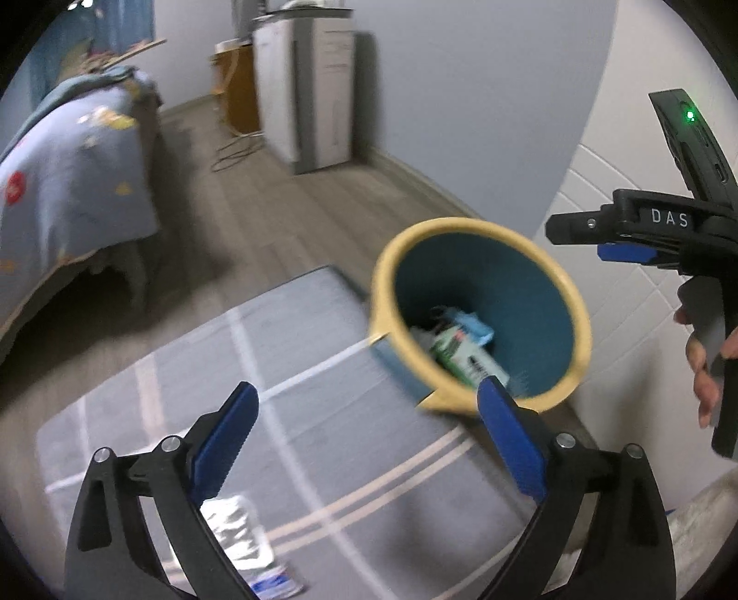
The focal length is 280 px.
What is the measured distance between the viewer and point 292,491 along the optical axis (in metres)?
0.190

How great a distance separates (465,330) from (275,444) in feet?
1.080

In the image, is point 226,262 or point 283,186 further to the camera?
point 283,186

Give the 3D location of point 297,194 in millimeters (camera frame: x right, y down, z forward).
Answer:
(-227, -347, 825)

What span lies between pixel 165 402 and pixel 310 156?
2.939 ft

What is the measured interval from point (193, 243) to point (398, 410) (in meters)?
0.734

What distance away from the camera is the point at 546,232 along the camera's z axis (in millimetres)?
147

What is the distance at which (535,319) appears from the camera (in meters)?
0.356

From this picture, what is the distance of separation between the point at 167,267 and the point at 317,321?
24.15 inches

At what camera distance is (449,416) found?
230 millimetres

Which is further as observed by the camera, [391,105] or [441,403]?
[391,105]

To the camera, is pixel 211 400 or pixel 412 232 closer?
pixel 211 400

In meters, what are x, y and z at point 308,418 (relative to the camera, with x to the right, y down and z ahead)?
(-0.053, 0.098, 0.228)

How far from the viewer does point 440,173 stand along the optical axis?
726mm

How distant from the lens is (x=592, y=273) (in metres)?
0.340

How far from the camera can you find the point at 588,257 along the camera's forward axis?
0.338 meters

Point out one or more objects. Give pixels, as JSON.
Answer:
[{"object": "silvery wrapper", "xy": [240, 537]}]

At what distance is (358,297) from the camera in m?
0.312
